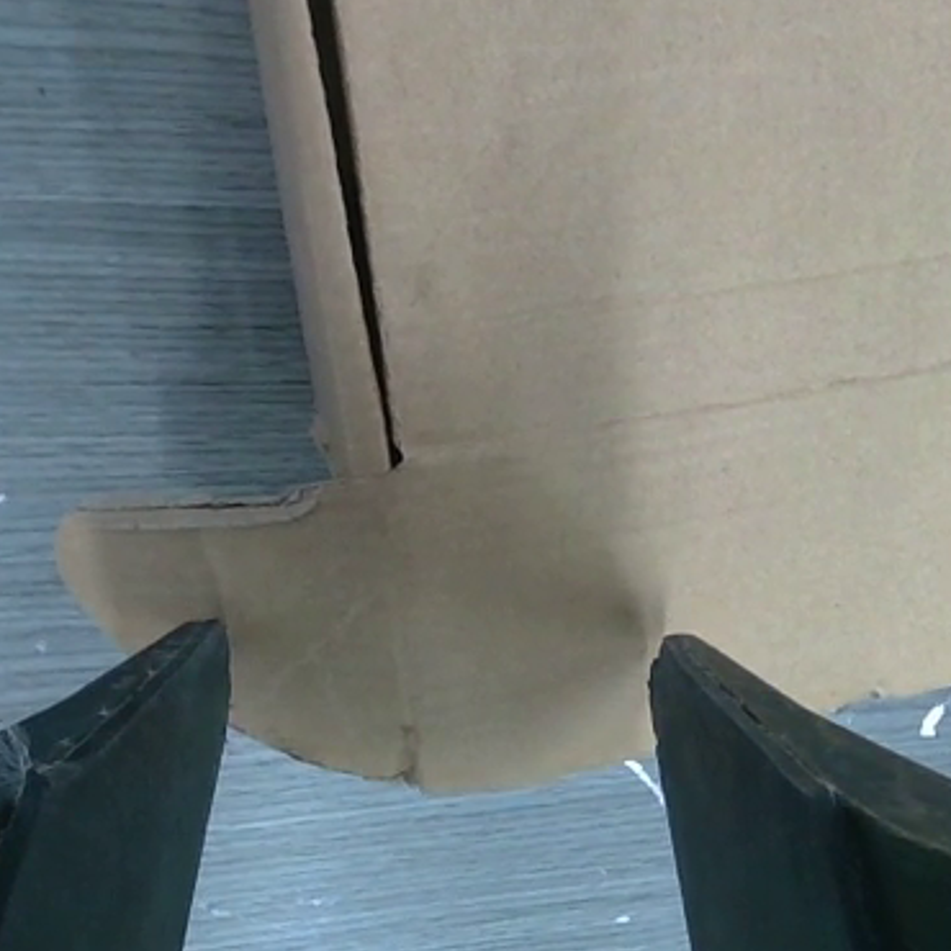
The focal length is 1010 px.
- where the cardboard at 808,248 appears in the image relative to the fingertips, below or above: above
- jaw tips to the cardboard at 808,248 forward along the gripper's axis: 3.9 cm
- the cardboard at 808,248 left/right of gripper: right
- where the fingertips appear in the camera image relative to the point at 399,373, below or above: below
